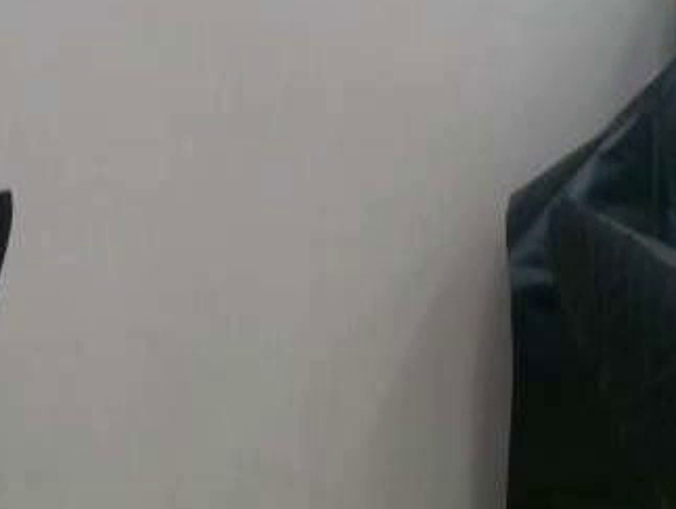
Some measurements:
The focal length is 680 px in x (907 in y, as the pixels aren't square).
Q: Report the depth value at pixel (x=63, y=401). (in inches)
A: Pixel (x=63, y=401) lies at roughly 18.0 in from the camera.
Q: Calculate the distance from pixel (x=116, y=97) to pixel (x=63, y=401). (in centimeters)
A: Pixel (x=63, y=401) lies at a distance from pixel (x=116, y=97) of about 16.4 cm.
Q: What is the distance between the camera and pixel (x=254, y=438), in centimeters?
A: In camera coordinates, pixel (x=254, y=438) has a depth of 48.4 cm.
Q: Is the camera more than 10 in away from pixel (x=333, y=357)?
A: yes
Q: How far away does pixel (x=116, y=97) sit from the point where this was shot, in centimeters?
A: The camera is separated from pixel (x=116, y=97) by 43.4 cm.
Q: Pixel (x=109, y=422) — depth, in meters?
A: The range from the camera to pixel (x=109, y=422) is 0.464 m.
